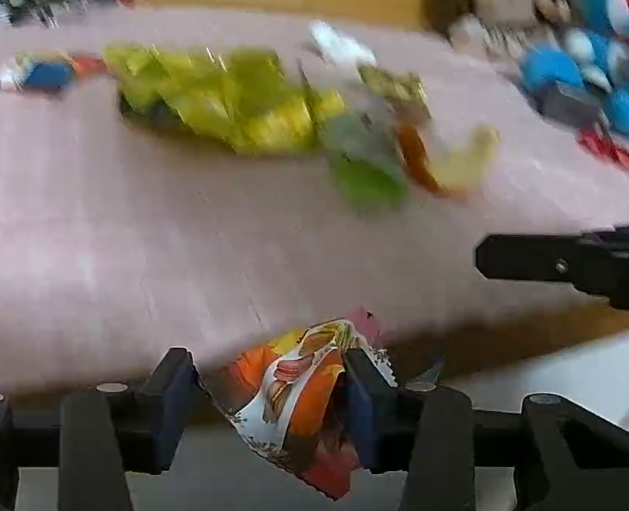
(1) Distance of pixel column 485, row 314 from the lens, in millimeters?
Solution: 273
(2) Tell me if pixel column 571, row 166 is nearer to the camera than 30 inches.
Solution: yes
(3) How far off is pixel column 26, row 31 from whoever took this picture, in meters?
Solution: 0.493
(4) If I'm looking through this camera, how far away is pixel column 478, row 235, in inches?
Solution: 13.0
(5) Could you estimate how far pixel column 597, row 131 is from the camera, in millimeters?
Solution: 572
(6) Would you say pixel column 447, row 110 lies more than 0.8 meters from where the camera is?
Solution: no
